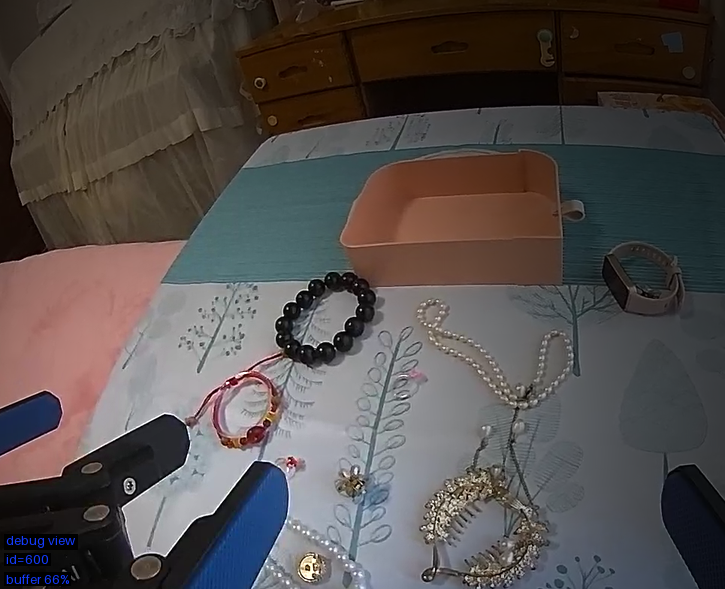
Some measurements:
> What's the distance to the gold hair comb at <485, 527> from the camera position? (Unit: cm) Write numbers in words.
Twenty-four centimetres.
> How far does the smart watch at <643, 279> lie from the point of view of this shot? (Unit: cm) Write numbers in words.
Thirty-two centimetres.
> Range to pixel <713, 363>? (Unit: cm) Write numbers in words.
Twenty-five centimetres.
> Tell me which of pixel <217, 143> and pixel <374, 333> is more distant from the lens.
Pixel <217, 143>.
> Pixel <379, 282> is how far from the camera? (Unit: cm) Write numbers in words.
Forty centimetres.
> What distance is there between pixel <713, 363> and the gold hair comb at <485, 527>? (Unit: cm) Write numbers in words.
Nineteen centimetres.
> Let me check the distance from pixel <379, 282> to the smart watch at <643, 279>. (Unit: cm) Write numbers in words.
Twenty-two centimetres.
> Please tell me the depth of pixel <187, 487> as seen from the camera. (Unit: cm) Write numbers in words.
Thirty-two centimetres.
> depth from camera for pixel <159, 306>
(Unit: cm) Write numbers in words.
Forty-nine centimetres.
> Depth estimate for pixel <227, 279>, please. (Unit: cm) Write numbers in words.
Forty-eight centimetres.
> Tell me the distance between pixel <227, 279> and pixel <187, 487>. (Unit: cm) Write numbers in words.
Twenty-three centimetres.
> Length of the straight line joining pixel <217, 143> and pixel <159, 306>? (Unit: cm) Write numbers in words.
Ninety-six centimetres.
